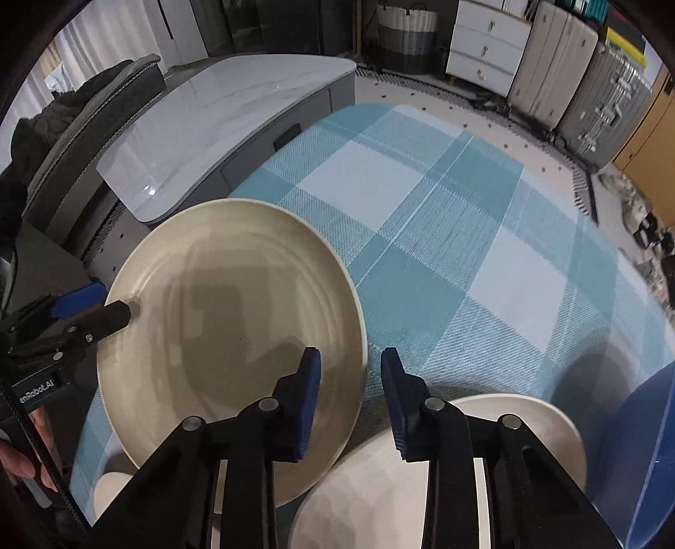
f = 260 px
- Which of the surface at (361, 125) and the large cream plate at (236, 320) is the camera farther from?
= surface at (361, 125)
